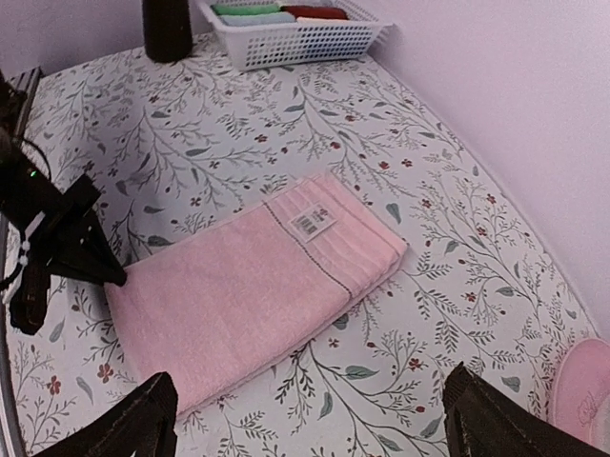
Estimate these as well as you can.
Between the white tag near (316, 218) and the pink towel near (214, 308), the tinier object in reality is the white tag.
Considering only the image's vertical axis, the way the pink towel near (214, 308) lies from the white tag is down.
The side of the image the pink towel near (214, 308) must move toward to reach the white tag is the right.
